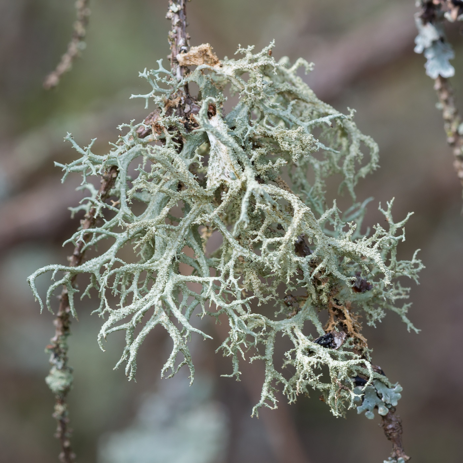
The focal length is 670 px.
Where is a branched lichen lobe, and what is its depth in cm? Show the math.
Location: (251, 227)
Edges: (140, 74), (385, 410)
Size in the image = sqrt((385 - 140)^2 + (410 - 74)^2) = 416 px
Actual size ≈ 6.5 cm
Distance from the camera = focal length * actual size / size in the image = 670 * 6.5 / 416 = 10.5 cm
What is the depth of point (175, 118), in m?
0.103
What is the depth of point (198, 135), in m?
0.106
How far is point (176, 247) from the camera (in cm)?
10.3
